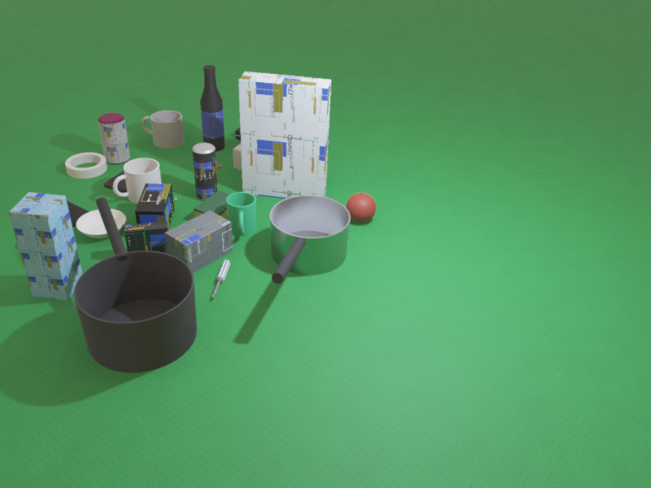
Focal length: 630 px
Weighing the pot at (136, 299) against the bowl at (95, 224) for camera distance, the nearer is the pot.
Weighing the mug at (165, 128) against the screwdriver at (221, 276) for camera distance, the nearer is the screwdriver.
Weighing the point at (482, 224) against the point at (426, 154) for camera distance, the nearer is the point at (482, 224).
